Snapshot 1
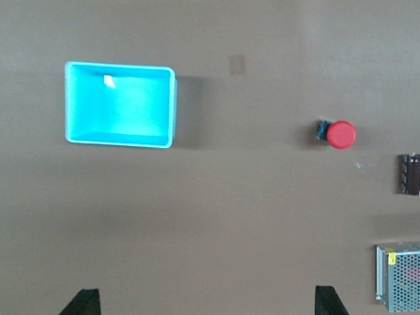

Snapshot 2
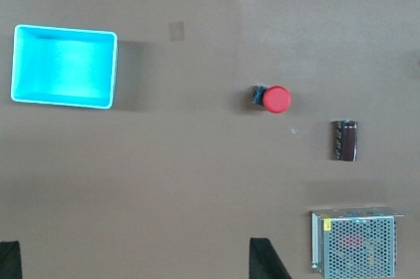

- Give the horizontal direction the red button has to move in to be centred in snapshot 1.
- left
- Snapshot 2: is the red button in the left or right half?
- right
